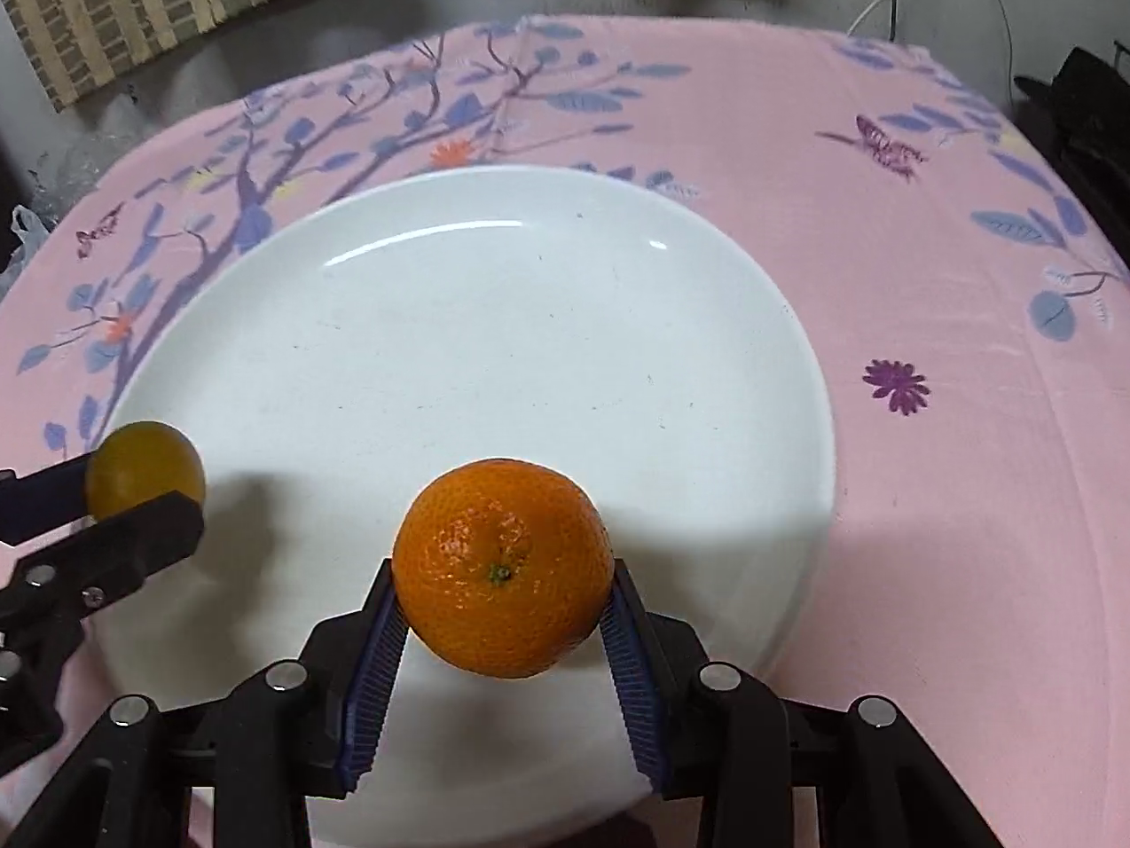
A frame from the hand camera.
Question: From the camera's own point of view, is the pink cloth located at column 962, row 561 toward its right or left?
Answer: right

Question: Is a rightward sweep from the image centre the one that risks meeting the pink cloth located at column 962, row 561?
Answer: yes

